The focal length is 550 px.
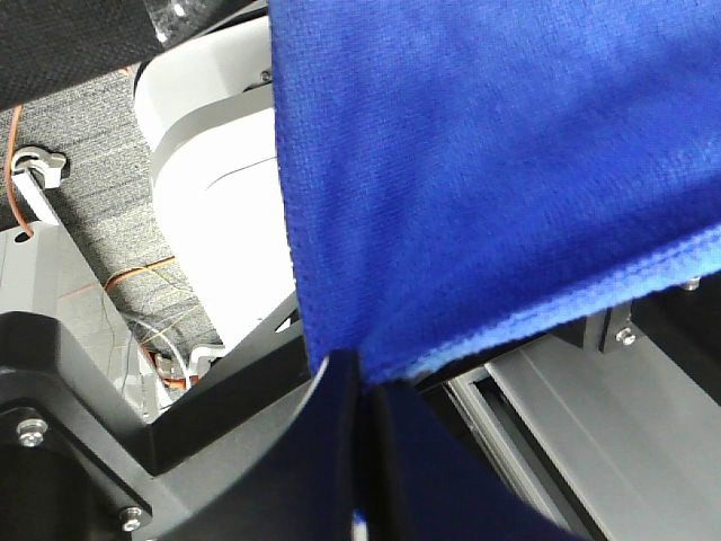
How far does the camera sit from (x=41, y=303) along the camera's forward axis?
0.757m

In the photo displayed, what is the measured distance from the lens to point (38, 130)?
2.890 feet

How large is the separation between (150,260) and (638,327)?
99.3 centimetres

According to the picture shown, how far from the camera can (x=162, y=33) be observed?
167mm

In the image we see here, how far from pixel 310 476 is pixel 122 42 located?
5.56 inches

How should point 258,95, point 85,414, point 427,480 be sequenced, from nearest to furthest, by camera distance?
point 427,480 → point 85,414 → point 258,95

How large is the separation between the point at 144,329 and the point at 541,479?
1.004 m

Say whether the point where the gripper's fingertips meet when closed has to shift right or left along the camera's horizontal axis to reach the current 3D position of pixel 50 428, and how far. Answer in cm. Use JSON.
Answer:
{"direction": "left", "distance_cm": 10.0}

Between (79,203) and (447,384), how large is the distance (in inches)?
32.88

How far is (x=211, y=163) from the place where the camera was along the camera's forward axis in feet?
1.312

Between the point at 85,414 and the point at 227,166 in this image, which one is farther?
the point at 227,166

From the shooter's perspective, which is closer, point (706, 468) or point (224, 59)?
point (706, 468)

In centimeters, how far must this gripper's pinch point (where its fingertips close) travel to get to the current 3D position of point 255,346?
18.8

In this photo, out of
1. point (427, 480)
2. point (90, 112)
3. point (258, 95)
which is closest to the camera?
point (427, 480)

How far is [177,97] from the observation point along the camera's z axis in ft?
1.861

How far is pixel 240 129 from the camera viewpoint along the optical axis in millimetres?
394

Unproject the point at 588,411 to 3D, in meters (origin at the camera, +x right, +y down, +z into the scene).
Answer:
(0.139, 0.100, 0.339)

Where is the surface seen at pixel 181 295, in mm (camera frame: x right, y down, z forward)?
(-375, 106, 1185)

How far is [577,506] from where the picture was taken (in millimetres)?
320

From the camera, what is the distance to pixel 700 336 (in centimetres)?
24.9

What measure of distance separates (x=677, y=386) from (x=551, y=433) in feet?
0.267

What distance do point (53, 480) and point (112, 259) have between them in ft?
3.139

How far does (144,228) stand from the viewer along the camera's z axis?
105.7 cm

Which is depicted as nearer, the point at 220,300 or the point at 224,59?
the point at 220,300

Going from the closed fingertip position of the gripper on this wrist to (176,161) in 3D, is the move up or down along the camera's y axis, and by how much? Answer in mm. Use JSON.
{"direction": "up", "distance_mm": 92}

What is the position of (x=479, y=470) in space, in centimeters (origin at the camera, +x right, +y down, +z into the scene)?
(1.6, 3.0, 7.5)

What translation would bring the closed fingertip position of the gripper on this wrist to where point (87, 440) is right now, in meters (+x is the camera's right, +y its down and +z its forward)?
(-0.097, 0.038, 0.081)
